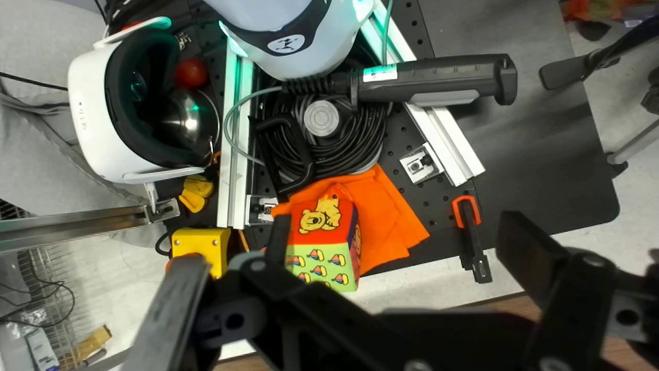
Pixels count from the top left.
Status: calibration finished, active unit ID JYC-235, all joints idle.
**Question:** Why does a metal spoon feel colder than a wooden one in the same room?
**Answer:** Metal conducts heat away from your hand faster than wood does.

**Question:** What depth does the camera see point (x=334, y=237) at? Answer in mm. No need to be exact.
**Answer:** About 424mm from the camera.

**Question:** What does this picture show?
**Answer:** A cluttered dark work surface seen from above, with a white headset, coiled black cable, an orange cloth, a colourful soft cube with a bear on it and various tools.

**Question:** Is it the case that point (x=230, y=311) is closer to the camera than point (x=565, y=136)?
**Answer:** yes

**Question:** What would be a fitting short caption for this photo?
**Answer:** Toy cube and gear on a cluttered workbench

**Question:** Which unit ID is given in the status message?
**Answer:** JYC-235

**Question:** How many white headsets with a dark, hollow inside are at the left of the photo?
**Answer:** One

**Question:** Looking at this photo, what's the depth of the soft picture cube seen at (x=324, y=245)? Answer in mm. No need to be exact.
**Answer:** Estimated at 418mm.

